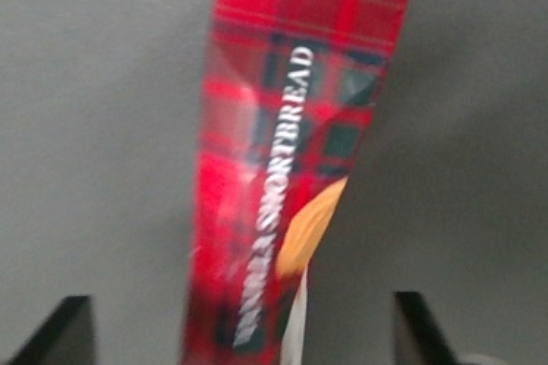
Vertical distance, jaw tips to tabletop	3.0 in
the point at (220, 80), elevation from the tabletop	3.9 in
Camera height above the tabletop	8.7 in
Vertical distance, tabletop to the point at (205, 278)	3.9 in
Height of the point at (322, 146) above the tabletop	4.0 in
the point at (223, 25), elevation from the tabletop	3.9 in
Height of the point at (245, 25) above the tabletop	4.0 in
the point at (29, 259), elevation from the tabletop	0.0 in
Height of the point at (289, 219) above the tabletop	4.1 in
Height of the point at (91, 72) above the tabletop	0.0 in
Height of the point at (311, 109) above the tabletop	4.1 in
